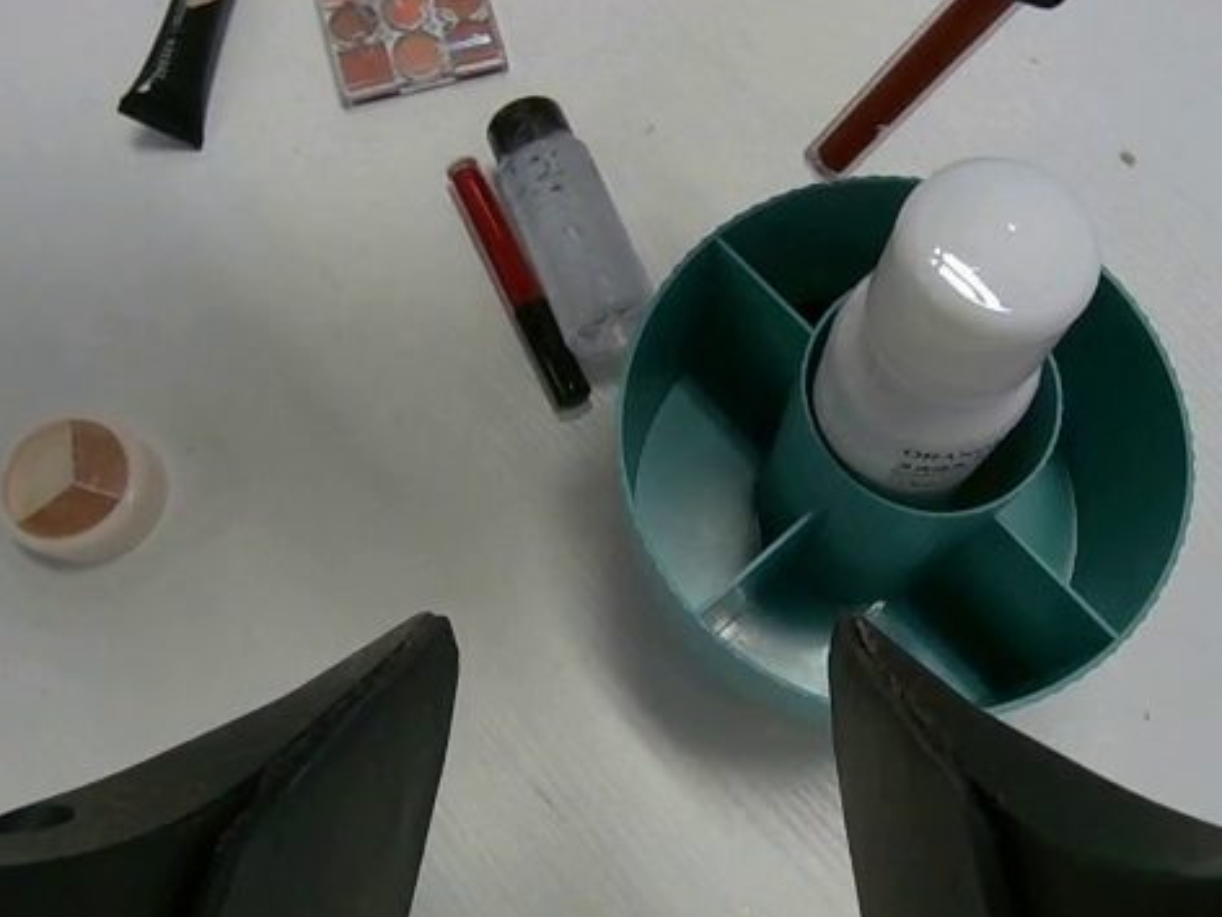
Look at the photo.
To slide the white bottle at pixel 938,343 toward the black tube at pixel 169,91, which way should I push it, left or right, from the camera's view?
left

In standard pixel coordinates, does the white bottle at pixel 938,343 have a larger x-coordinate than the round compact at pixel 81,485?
yes

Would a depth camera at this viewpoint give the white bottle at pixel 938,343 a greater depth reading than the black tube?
no

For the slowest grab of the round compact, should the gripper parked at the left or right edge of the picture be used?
right

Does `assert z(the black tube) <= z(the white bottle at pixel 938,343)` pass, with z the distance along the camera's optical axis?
no

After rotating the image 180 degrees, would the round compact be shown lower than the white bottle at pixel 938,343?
no

